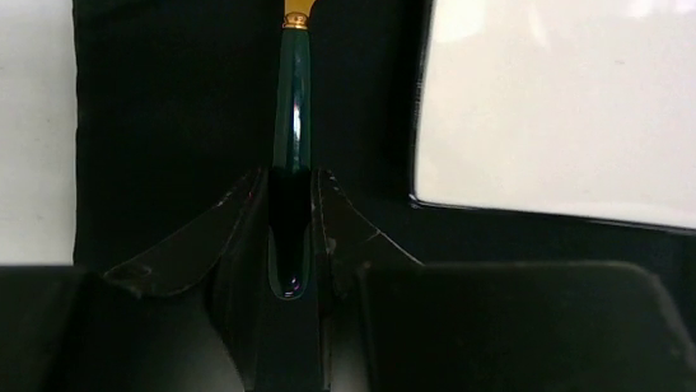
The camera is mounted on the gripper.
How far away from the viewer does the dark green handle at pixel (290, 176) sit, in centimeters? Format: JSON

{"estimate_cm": 14.1}

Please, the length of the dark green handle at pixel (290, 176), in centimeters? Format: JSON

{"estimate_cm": 7.9}

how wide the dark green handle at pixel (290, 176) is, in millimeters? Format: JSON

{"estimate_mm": 11}

